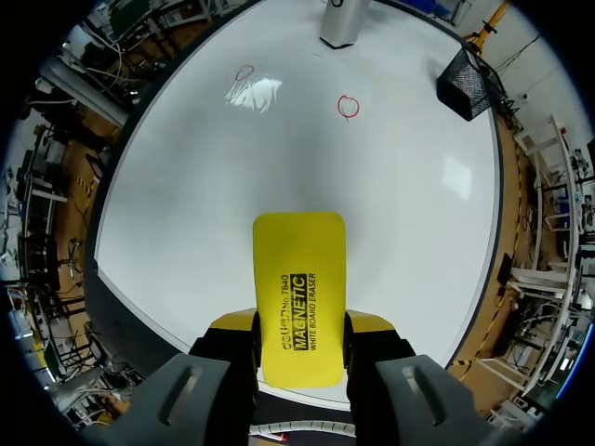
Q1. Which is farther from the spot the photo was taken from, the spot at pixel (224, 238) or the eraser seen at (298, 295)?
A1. Farther: the spot at pixel (224, 238)

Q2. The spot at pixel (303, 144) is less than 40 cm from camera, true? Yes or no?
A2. Yes.

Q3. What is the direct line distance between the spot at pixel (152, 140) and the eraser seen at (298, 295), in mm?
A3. Approximately 289 mm.

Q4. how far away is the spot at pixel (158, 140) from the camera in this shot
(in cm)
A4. 20.1 cm, roughly.

